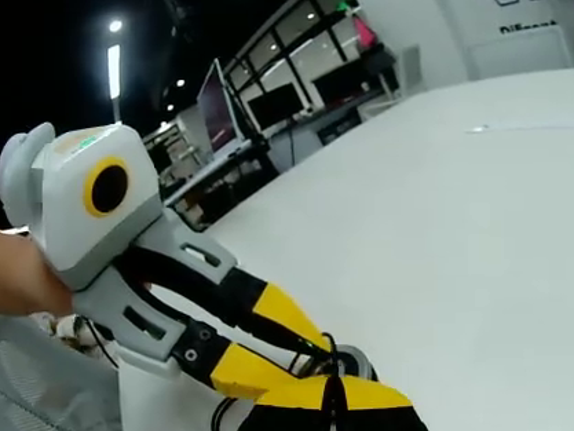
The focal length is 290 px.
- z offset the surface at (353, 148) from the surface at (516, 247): 46.7 centimetres
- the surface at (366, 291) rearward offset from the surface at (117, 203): 7.6 centimetres
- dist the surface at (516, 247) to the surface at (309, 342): 14.9 centimetres
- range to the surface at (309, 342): 13.8 centimetres
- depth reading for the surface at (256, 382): 11.4 centimetres
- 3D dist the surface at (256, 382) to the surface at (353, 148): 57.1 centimetres
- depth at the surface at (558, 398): 6.2 centimetres
